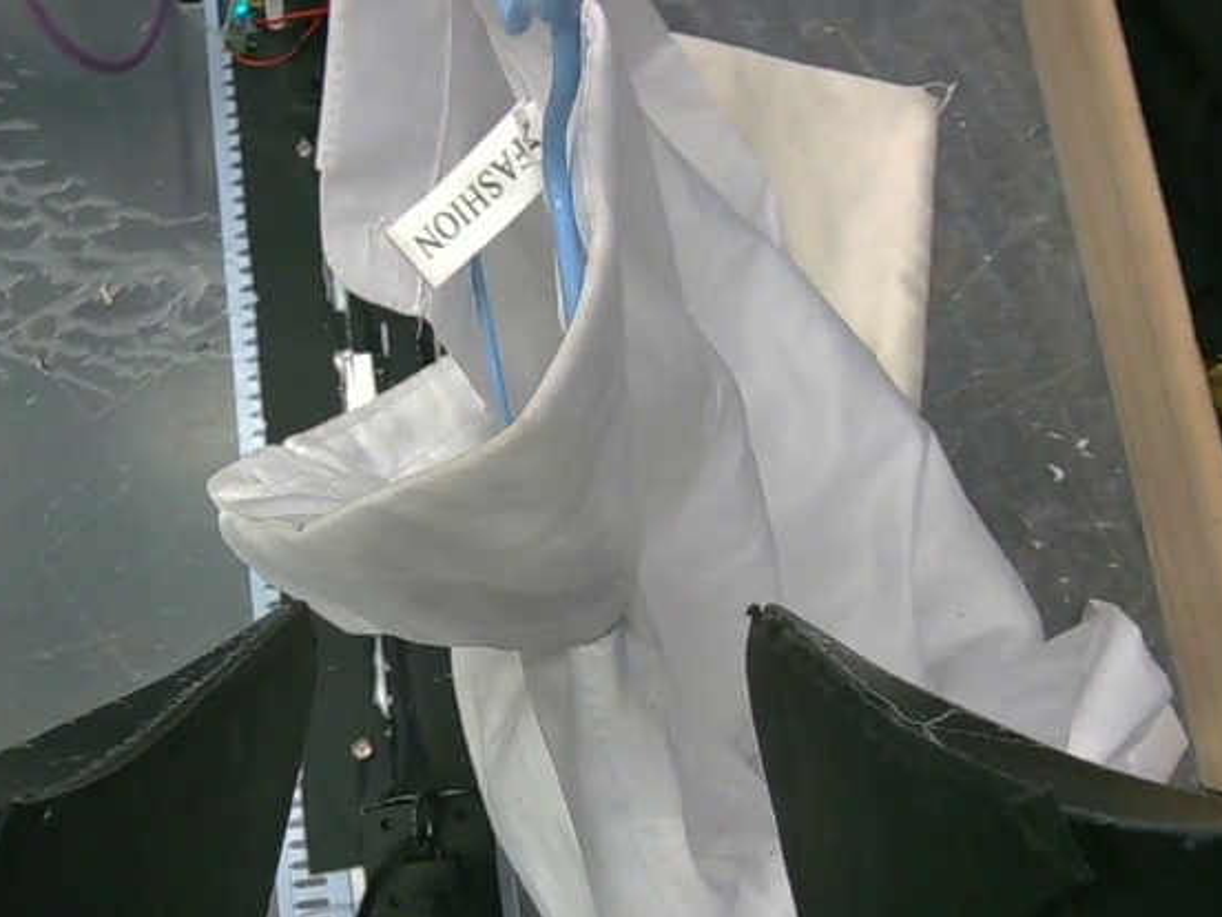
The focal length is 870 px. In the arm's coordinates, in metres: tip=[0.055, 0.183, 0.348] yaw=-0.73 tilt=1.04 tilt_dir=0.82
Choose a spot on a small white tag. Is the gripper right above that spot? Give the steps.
Small white tag: at (492, 182)
Spot straight below the gripper: (528, 633)
Gap right in the image ≈ -0.007 m
Gap up in the image ≈ 0.089 m
Image right, in the arm's axes = (cos(yaw), sin(yaw)) = (cos(-0.73), sin(-0.73)) = (0.745, -0.667)
Image up, in the arm's axes = (-sin(yaw), cos(yaw)) = (0.667, 0.745)
Move = gap right × image right + gap up × image up = -0.007 × (0.745, -0.667) + 0.089 × (0.667, 0.745) = (0.054, 0.071) m
Target = tip + move = (0.055, 0.183) + (0.054, 0.071) = (0.109, 0.254) m
Distance to move = √(0.054² + 0.071²) = 0.089 m
Lined up (within 0.02 m)? 0.089 ≥ 0.02, so no
